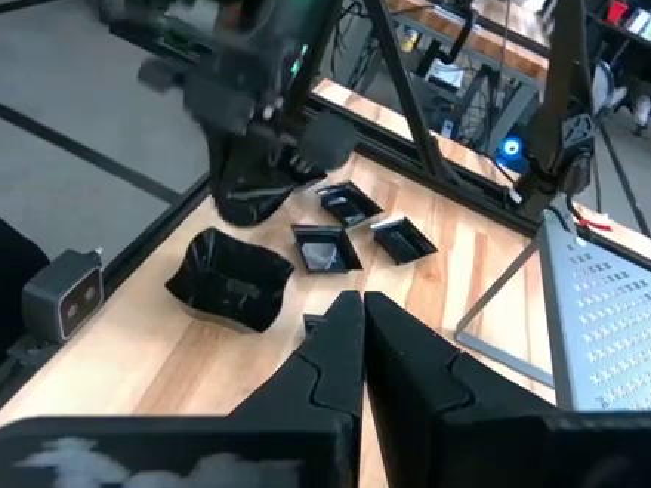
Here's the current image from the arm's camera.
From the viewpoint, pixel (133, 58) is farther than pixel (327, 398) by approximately 2.2 m.
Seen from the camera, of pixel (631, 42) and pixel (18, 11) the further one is pixel (631, 42).
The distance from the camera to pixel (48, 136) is 1.7 m.
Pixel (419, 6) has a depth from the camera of 1.5 m.
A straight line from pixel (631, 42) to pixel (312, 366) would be 4.6 m long.
